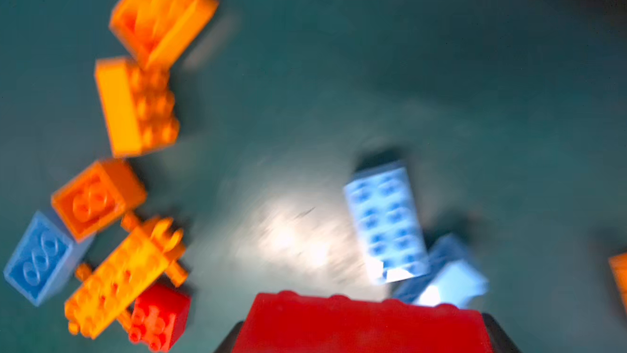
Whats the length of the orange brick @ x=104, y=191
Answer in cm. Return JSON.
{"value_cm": 5.5}
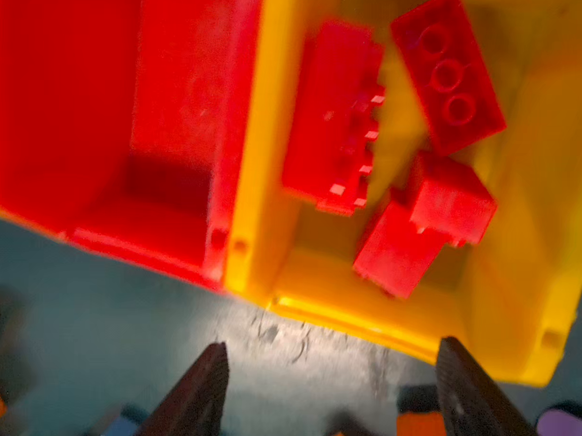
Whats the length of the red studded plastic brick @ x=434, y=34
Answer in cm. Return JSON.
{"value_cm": 6.2}
